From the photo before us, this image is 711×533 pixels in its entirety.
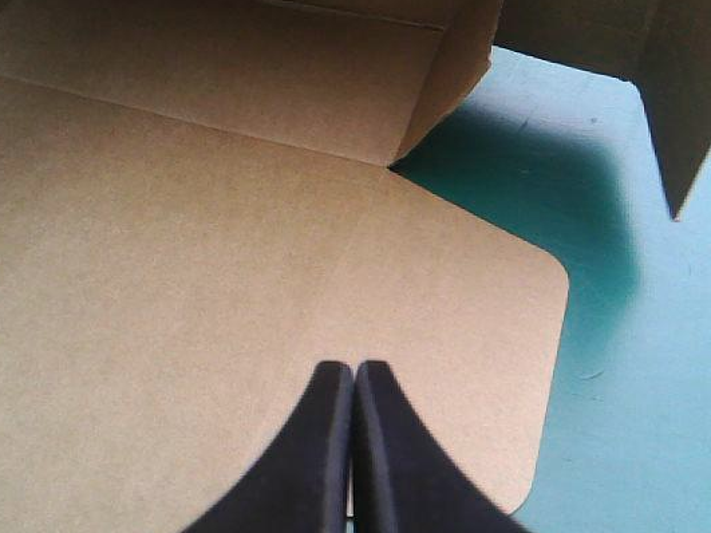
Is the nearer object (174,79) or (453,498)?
(453,498)

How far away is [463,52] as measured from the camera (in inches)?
12.06

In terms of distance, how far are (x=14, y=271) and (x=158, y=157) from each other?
8.8cm

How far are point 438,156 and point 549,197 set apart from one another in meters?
0.06

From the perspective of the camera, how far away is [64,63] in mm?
373

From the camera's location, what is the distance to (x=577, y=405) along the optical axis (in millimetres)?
256

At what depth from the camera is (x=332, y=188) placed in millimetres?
325

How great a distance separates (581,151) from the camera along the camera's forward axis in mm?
341

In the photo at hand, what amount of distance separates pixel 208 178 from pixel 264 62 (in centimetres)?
8.0

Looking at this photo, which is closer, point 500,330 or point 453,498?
point 453,498

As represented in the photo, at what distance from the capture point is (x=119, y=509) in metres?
0.24

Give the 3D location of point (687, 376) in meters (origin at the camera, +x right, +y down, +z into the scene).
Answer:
(0.128, 0.042, 0.262)

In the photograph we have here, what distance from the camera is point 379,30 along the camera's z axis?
0.36 metres

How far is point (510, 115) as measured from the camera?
361 millimetres

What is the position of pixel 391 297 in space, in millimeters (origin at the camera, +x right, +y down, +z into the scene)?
(16, 13, 286)

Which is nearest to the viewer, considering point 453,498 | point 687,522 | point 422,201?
point 453,498

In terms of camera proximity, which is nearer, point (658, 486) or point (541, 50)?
point (658, 486)

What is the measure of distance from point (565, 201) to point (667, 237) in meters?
0.05

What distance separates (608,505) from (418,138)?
17.2cm

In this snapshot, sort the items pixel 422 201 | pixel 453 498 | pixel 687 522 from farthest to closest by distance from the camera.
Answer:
pixel 422 201
pixel 687 522
pixel 453 498

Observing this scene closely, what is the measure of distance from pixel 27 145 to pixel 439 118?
217mm

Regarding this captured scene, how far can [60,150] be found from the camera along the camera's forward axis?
1.128 feet

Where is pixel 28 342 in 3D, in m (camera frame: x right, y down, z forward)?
(-0.137, 0.032, 0.279)
